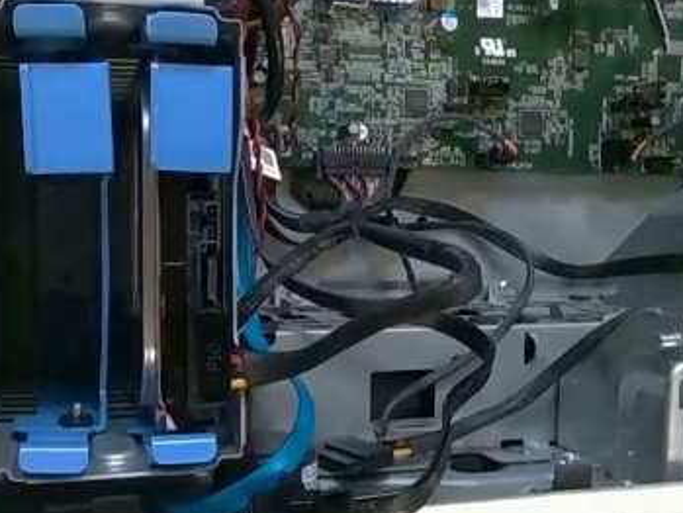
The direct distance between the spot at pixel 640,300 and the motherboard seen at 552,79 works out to 11.2 cm.
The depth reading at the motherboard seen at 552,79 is 37.9 cm.
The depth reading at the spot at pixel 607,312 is 32.7 cm.
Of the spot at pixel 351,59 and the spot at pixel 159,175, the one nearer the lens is the spot at pixel 159,175.
